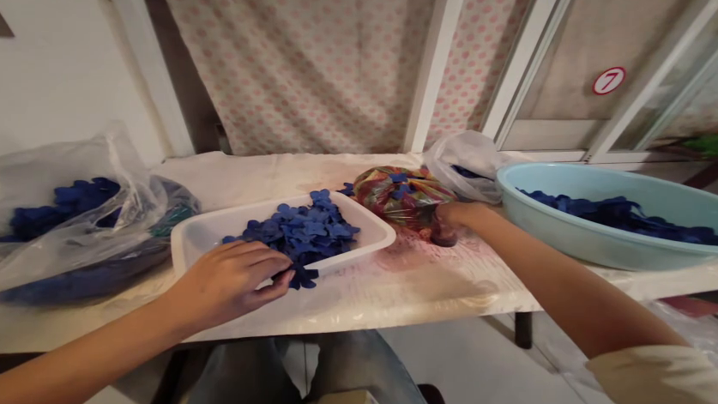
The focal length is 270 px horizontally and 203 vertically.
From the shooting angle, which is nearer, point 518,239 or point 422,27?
point 518,239

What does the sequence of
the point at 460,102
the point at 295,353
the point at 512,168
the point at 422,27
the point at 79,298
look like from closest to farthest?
1. the point at 79,298
2. the point at 512,168
3. the point at 422,27
4. the point at 295,353
5. the point at 460,102

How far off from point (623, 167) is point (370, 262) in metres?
1.46

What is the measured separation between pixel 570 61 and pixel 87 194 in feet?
4.72

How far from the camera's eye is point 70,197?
424 millimetres

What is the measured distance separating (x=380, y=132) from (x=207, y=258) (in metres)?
0.88

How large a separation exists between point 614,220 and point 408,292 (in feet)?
1.35

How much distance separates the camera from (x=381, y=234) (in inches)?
16.16

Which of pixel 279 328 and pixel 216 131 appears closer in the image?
pixel 279 328

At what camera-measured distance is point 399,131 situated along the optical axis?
999mm

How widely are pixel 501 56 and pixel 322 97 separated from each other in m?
0.61

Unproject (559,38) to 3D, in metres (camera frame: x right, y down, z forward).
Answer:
(0.634, -0.688, 0.861)

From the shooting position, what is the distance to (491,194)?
58.8 centimetres

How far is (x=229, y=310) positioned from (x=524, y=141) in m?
2.39

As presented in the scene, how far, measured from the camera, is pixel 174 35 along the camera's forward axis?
0.66 meters

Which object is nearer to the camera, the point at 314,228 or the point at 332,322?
the point at 332,322

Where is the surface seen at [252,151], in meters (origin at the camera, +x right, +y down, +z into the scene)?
(-0.408, -0.259, 0.986)

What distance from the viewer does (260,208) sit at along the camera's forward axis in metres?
0.47

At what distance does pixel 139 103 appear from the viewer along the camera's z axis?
2.152ft

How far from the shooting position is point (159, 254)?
360 mm

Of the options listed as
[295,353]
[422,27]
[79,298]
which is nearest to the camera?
[79,298]

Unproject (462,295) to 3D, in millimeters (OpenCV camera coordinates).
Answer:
(140, 167, 388)

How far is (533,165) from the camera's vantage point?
0.56m
